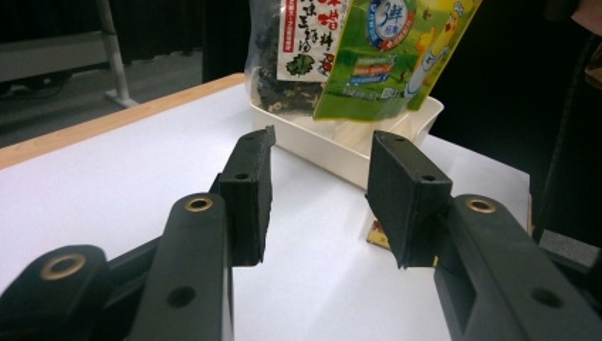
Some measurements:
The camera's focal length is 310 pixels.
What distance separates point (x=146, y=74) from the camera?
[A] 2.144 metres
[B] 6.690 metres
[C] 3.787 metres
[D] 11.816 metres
[A] 2.144 metres

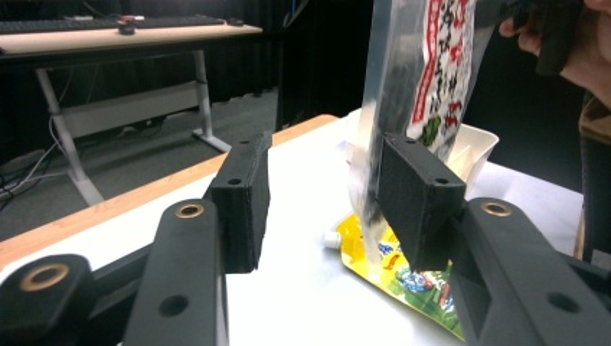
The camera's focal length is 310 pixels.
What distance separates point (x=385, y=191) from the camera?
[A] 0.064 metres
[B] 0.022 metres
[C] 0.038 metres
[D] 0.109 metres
[D] 0.109 metres

